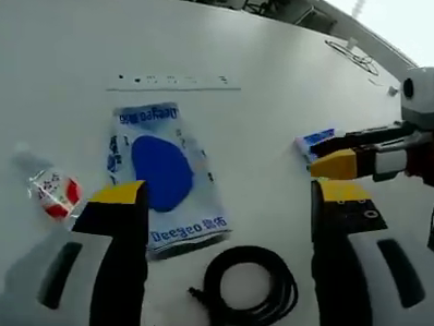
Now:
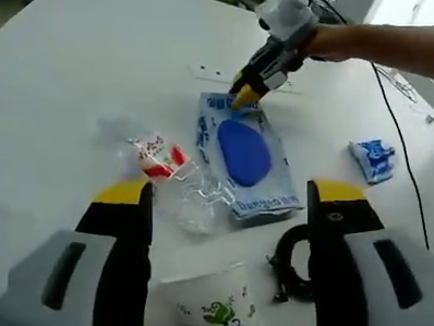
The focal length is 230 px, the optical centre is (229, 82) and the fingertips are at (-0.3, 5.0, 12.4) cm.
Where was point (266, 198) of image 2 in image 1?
[185, 225]
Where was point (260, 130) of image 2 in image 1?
[180, 143]
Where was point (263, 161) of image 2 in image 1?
[183, 180]
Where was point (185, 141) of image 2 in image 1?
[96, 167]
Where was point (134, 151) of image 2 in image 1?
[35, 190]
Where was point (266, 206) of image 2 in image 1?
[184, 235]
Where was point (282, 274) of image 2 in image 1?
[210, 306]
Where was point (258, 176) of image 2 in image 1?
[177, 198]
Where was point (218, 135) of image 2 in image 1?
[132, 156]
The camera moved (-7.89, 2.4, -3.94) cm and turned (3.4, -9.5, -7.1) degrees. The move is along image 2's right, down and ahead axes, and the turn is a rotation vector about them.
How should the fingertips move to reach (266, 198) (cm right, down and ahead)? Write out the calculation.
Same point in image 1: (185, 225)
Lens distortion: too large to triangulate
Estimated depth ≈ 25.5 cm
Right of the camera ≈ 4.5 cm
Down from the camera ≈ 14.3 cm
Offset = (right, down, depth) - fingertips = (4.5, 14.3, 25.5) - (-0.3, 5.0, 12.4) = (4.8, 9.3, 13.1) cm
If I closed now, would that point be between the fingertips? no
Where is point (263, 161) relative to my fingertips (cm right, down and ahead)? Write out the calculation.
Same point in image 1: (183, 180)
Lens distortion: too large to triangulate
Estimated depth ≈ 30.8 cm
Right of the camera ≈ 4.7 cm
Down from the camera ≈ 11.2 cm
Offset = (right, down, depth) - fingertips = (4.7, 11.2, 30.8) - (-0.3, 5.0, 12.4) = (5.0, 6.2, 18.4) cm
If I closed now, would that point be between the fingertips? no
